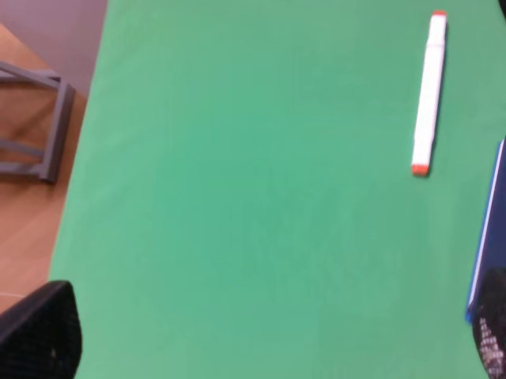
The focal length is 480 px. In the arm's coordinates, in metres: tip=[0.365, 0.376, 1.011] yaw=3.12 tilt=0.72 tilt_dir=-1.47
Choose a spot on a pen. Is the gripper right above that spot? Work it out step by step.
Pen: at (427, 91)
Where the gripper would land: (298, 334)
Offset right in the image: about 0.119 m
Offset up in the image: about 0.200 m
Image right, in the arm's axes = (cos(yaw), sin(yaw)) = (cos(3.12), sin(3.12)) = (-1.000, 0.022)
Image up, in the arm's axes = (-sin(yaw), cos(yaw)) = (-0.022, -1.000)
Move = offset right * image right + offset up * image up = 0.119 * (-1.000, 0.022) + 0.200 * (-0.022, -1.000) = (-0.123, -0.197) m
Target = tip + move = (0.365, 0.376) + (-0.123, -0.197) = (0.242, 0.179) m
Length of the move = sqrt((-0.123)^2 + (-0.197)^2) = 0.232 m
Lined up (within 0.02 m)? 0.232 >= 0.02, so no
